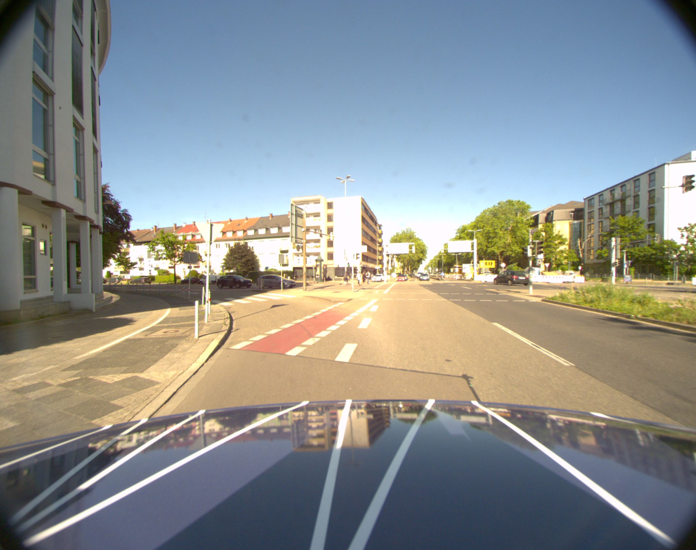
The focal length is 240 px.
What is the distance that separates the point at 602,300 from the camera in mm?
8474

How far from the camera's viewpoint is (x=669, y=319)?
6.27 metres

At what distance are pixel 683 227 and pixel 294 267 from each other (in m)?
63.4

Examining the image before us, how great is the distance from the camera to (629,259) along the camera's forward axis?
40.2 metres

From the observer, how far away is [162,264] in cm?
6783

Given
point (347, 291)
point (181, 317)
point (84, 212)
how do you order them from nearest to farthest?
point (181, 317)
point (84, 212)
point (347, 291)

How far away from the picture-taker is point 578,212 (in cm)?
5850

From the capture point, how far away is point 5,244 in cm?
687

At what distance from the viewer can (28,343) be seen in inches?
228

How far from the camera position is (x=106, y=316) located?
31.3 ft

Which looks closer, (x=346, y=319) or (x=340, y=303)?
(x=346, y=319)

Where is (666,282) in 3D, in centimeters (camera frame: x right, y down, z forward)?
(4730, 75, 3644)

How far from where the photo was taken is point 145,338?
619 centimetres

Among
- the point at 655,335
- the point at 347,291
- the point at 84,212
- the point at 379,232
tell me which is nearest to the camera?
the point at 655,335

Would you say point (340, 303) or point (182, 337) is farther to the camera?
point (340, 303)

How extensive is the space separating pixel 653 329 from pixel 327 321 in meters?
8.75

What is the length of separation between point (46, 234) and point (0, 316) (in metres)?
6.20

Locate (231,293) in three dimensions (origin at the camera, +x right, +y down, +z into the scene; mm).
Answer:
(-10414, 1379, 21585)

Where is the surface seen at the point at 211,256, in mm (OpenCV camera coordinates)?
(-34844, -5471, 61847)

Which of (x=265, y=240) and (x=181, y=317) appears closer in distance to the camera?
(x=181, y=317)

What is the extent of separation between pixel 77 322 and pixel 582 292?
764 inches

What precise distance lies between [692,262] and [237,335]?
60.1 m

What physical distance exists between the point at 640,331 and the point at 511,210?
6697 centimetres
